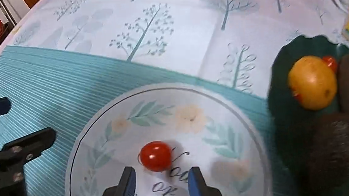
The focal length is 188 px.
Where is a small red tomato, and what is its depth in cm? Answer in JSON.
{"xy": [155, 159], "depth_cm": 14.7}
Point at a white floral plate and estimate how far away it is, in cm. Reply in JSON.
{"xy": [99, 133], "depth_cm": 18.7}
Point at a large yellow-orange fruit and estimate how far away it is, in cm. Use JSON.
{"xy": [312, 82], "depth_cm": 12.1}
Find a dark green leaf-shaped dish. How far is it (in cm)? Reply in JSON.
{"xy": [283, 65], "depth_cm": 15.6}
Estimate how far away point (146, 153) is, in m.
0.15
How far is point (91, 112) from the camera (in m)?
0.20
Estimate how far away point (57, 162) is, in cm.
18.4
